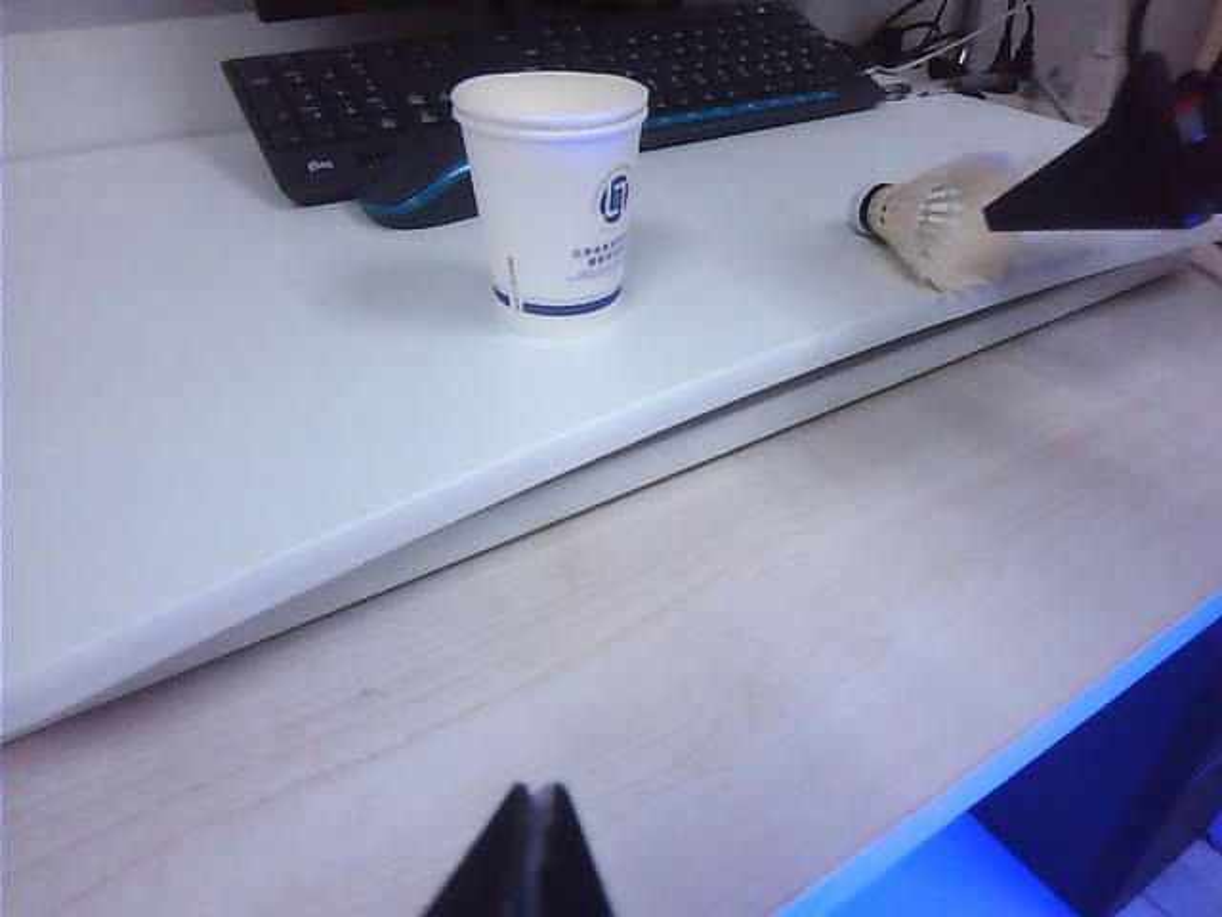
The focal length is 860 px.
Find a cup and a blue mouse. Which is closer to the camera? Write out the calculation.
Cup: at (556, 201), depth ~ 31.6 cm
Blue mouse: at (422, 186), depth ~ 43.7 cm
Depths: 31.6 < 43.7
Closer to the camera: cup
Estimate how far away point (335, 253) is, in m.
0.410
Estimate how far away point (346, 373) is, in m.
0.325
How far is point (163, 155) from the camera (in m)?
0.522
